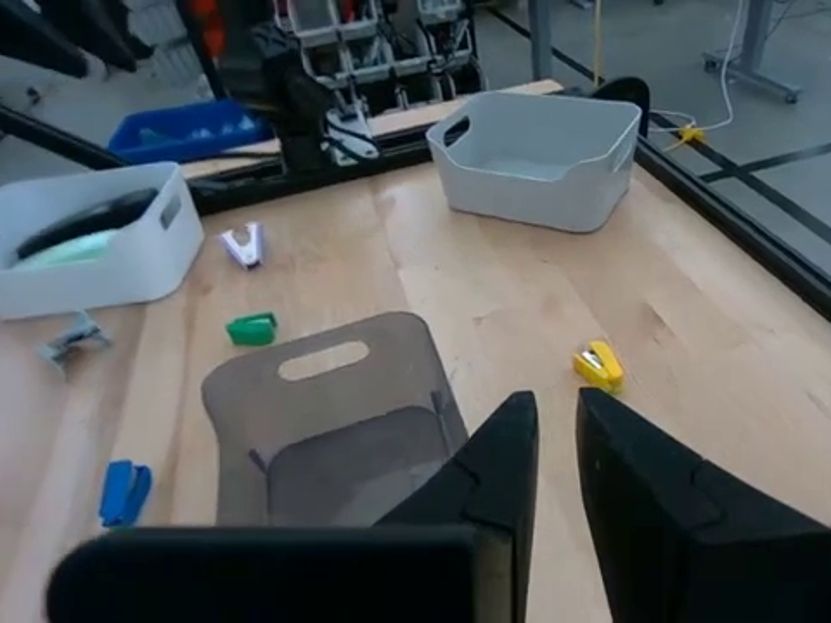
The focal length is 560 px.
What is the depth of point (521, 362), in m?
0.427
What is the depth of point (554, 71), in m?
3.283
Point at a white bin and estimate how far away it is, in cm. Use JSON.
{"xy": [537, 163], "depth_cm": 66.6}
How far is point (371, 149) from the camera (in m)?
0.695
